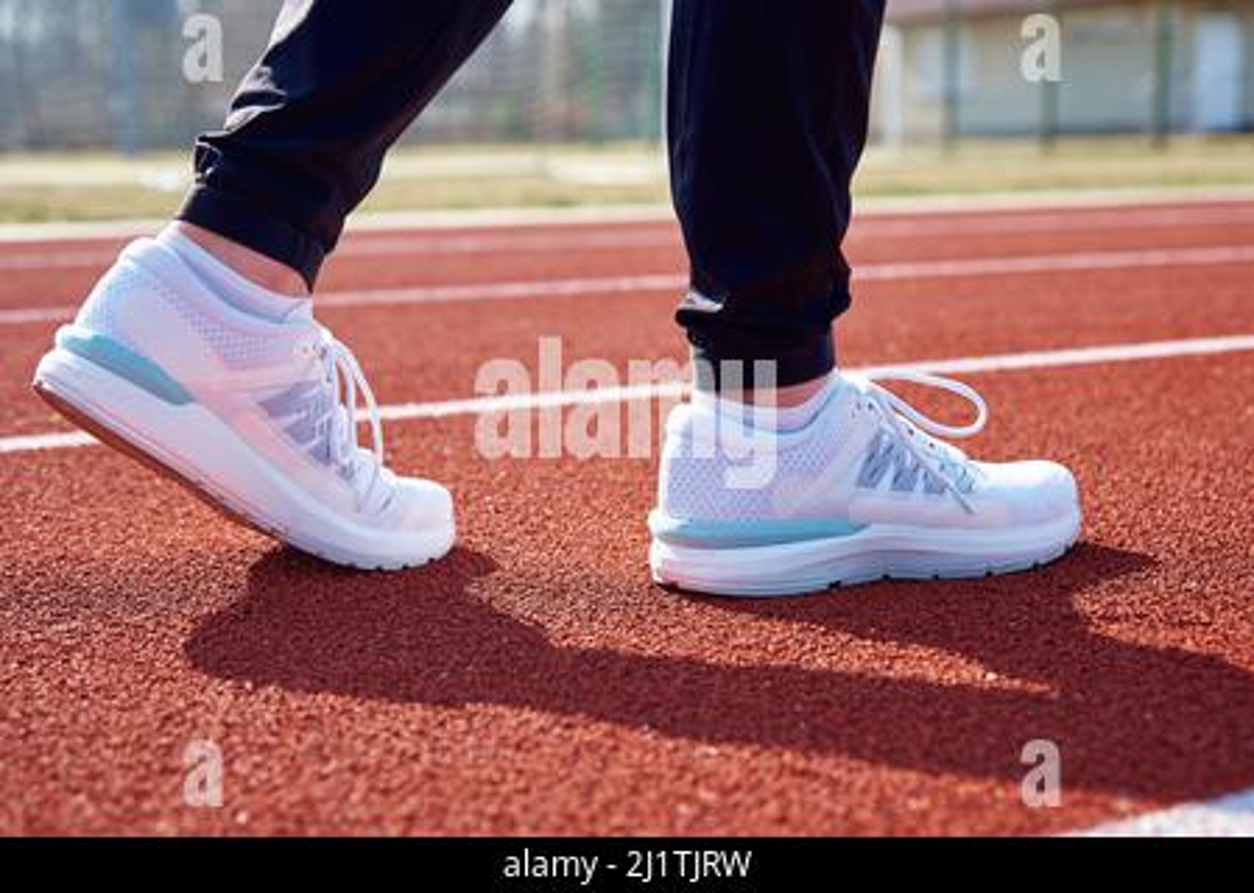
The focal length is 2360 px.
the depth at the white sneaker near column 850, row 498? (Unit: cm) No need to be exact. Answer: 156 centimetres
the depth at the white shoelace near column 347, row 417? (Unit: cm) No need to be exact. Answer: 158 centimetres
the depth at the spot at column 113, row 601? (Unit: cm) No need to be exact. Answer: 155 centimetres
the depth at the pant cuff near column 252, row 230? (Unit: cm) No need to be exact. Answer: 147 centimetres
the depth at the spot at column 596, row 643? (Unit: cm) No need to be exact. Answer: 145 centimetres
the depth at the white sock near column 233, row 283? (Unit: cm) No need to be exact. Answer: 149 centimetres
